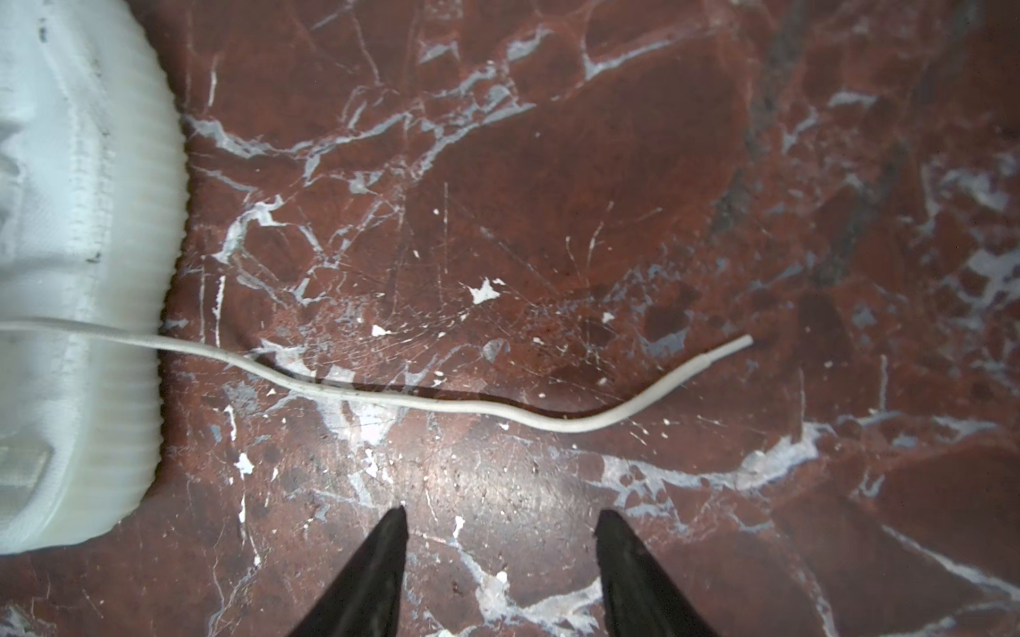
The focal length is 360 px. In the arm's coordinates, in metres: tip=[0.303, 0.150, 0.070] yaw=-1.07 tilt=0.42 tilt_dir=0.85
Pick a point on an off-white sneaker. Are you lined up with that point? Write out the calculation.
Off-white sneaker: pixel (93, 178)
Going straight down, the gripper lands at: (515, 433)
Gap right in the image ≈ -0.162 m
Gap up in the image ≈ 0.100 m
Image right, in the arm's axes = (cos(yaw), sin(yaw)) = (cos(-1.07), sin(-1.07)) = (0.480, -0.877)
Image up, in the arm's axes = (-sin(yaw), cos(yaw)) = (0.877, 0.480)
Move = gap right × image right + gap up × image up = -0.162 × (0.480, -0.877) + 0.100 × (0.877, 0.480) = (0.010, 0.190) m
Target = tip + move = (0.303, 0.150) + (0.010, 0.190) = (0.313, 0.340) m
Length of the move = √(0.010² + 0.190²) = 0.190 m
Lined up (within 0.02 m)? 0.190 ≥ 0.02, so no
